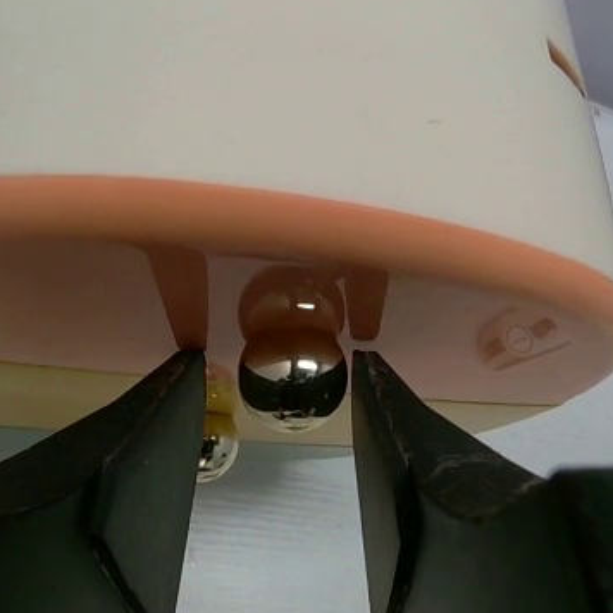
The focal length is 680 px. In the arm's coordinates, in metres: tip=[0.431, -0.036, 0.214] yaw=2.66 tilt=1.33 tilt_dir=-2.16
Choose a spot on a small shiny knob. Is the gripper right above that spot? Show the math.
Small shiny knob: pixel (291, 377)
Where the gripper would land: (276, 365)
Offset right in the image ≈ 0.000 m
Offset up in the image ≈ -0.006 m
Image right, in the arm's axes = (cos(yaw), sin(yaw)) = (cos(2.66), sin(2.66)) = (-0.886, 0.463)
Image up, in the arm's axes = (-sin(yaw), cos(yaw)) = (-0.463, -0.886)
Move = offset right × image right + offset up × image up = 0.000 × (-0.886, 0.463) + (-0.006) × (-0.463, -0.886) = (0.003, 0.005) m
Target = tip + move = (0.431, -0.036) + (0.003, 0.005) = (0.434, -0.031) m
Length of the move = √(0.003² + 0.005²) = 0.006 m
Lined up (within 0.02 m)? 0.006 < 0.02, so yes
